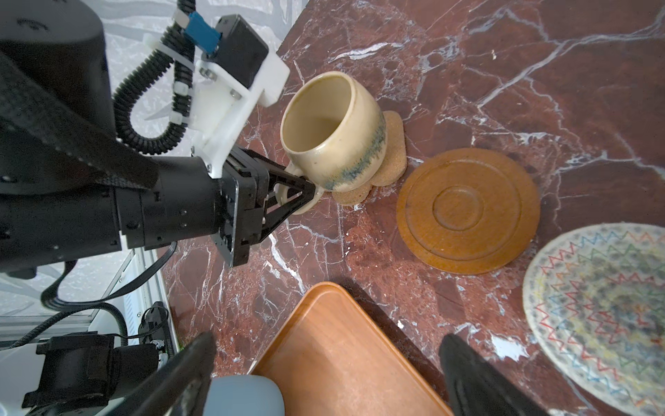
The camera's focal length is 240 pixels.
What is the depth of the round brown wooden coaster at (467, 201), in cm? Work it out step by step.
Physical size ≈ 10.6 cm
Opposite edges: (468, 148), (468, 274)
Apparent size = 274 - 148 = 126 px
Depth = focal length · physical size / apparent size = 240 · 10.6 / 126 = 20.2 cm
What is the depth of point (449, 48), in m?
0.272
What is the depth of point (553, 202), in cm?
18.3
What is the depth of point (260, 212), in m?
0.165
